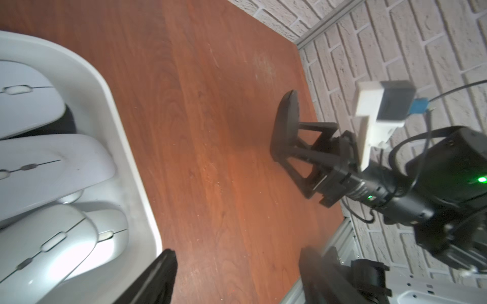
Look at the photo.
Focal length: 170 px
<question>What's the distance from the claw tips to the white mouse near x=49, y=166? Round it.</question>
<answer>Roughly 18 cm</answer>
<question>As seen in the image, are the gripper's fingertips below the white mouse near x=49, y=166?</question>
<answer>Yes</answer>
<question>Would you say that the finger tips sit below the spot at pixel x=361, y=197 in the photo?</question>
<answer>Yes</answer>
